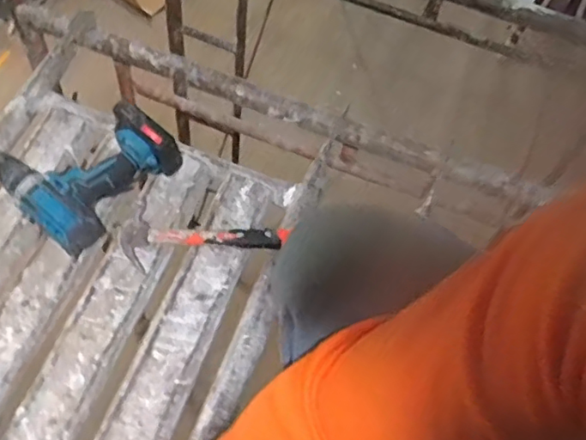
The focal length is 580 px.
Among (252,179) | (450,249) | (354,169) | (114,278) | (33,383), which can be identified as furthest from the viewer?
(354,169)

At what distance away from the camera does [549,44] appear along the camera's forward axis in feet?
3.66

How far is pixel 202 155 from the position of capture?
33.41 inches

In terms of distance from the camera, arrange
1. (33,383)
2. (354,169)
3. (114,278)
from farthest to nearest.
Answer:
1. (354,169)
2. (114,278)
3. (33,383)

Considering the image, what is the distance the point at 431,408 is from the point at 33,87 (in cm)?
82.6

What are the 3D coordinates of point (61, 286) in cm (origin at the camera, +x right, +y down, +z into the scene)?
(-30.7, 8.8, 75.2)

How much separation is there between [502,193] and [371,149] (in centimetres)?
20.7

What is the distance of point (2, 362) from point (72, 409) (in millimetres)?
109

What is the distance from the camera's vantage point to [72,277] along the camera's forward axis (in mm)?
766

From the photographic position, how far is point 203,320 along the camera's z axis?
74.5 centimetres

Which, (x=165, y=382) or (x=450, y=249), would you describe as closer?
(x=450, y=249)

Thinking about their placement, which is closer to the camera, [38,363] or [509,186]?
[38,363]

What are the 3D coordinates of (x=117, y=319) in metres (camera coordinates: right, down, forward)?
(-0.225, 0.128, 0.735)

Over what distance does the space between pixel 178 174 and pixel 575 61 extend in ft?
2.58

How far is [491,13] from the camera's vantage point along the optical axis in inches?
44.02

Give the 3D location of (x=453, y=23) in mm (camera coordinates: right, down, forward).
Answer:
(319, -391, 1182)

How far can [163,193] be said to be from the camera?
2.706 ft

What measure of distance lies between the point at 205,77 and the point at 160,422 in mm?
535

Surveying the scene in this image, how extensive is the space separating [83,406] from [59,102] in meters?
0.46

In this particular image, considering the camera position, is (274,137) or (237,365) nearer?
(237,365)

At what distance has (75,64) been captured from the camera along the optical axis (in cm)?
132.1

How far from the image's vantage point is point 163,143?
777 millimetres

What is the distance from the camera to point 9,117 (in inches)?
33.59
